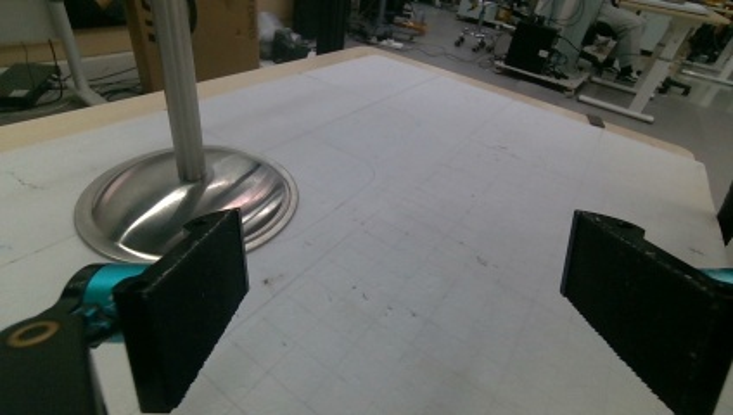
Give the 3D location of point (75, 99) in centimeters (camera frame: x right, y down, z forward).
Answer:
(-126.8, -47.1, 161.8)

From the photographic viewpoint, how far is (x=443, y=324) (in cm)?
21.6

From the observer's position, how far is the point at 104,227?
9.20 inches

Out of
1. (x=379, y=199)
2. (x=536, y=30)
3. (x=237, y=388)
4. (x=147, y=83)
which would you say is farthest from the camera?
(x=536, y=30)

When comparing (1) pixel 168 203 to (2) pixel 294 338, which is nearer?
(2) pixel 294 338

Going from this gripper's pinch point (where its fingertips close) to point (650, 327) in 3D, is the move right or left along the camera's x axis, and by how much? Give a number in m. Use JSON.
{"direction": "right", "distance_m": 0.040}

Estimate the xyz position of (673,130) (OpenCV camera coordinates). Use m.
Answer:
(2.115, -0.533, 2.566)

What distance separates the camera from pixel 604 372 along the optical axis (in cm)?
20.5

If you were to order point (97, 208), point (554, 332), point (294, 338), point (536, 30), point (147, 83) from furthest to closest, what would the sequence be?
point (536, 30)
point (147, 83)
point (97, 208)
point (554, 332)
point (294, 338)

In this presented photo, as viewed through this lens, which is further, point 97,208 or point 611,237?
point 97,208

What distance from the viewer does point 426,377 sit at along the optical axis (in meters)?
0.19

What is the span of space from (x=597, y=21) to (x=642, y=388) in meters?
3.62

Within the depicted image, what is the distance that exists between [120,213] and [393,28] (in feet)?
11.72

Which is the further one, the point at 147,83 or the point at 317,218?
the point at 147,83

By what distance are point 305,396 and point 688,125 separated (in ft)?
11.66

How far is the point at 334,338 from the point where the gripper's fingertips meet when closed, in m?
0.11

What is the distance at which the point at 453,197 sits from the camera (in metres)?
0.33

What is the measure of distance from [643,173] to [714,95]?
391.0 cm

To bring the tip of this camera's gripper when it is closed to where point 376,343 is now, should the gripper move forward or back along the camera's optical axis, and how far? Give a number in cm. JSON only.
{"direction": "forward", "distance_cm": 8.6}

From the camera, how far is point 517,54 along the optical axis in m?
2.86

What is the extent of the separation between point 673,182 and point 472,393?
0.40 meters

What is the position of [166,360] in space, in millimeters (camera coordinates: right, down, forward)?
(-33, 25, 62)

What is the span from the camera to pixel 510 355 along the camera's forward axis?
206 millimetres

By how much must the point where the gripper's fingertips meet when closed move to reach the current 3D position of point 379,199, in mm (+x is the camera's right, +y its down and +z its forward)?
(1, -14, 198)

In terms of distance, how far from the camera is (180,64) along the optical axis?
225 mm

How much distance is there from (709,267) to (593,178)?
0.13 m

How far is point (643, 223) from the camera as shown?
1.117 ft
